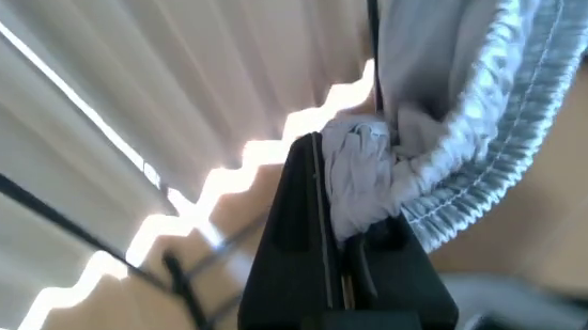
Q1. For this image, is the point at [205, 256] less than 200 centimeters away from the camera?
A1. yep

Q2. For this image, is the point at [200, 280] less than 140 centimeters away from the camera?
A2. yep

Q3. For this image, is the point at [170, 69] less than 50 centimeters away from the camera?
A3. nope

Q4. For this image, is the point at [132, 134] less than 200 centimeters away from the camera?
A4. yep

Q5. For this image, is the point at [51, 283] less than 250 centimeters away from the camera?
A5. yep

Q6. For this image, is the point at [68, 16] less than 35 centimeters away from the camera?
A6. nope

